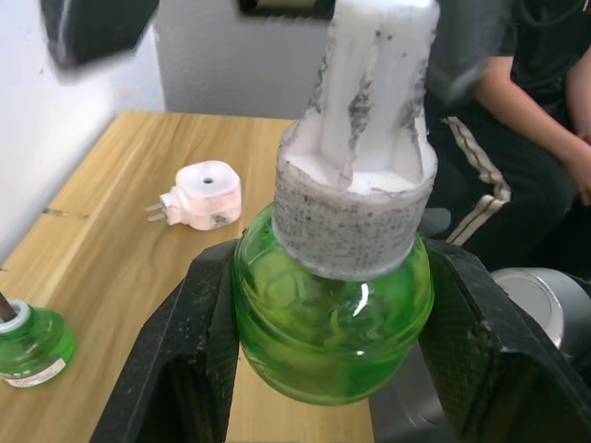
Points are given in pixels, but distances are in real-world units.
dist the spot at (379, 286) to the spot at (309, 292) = 12 millimeters
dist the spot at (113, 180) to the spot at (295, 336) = 387 millimeters
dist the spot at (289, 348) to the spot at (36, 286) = 299 millimeters
